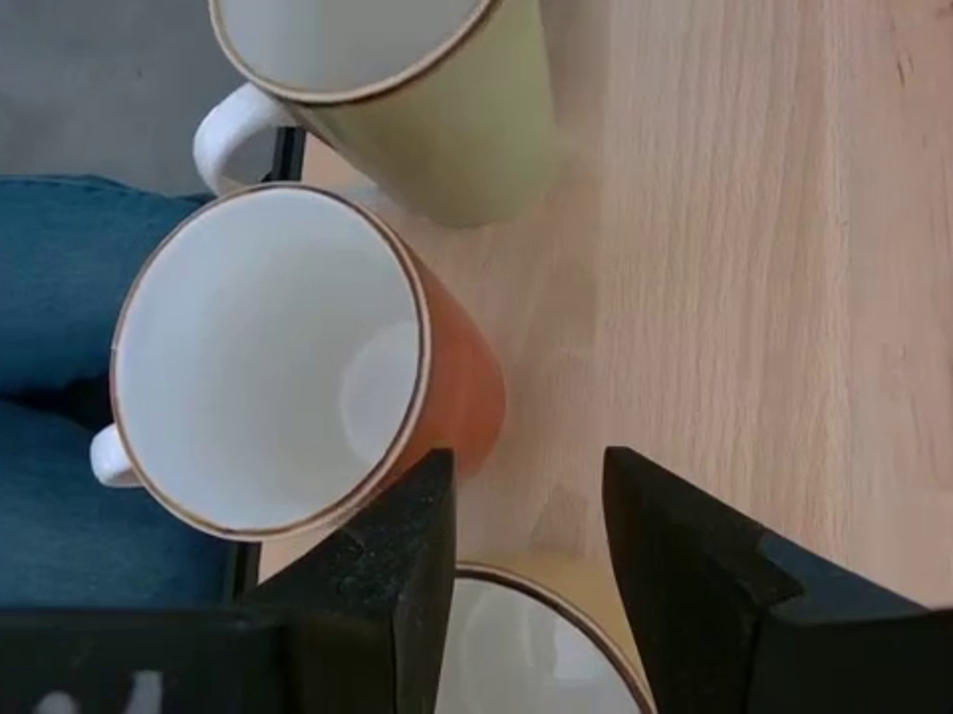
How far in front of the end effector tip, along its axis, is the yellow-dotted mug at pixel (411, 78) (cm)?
8.5 cm
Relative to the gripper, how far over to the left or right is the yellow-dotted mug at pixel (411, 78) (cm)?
2.8 cm to the left
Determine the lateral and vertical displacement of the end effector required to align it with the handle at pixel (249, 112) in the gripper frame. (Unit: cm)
7.9 cm to the left and 5.8 cm up
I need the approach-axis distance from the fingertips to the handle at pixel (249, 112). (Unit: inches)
4.3 in
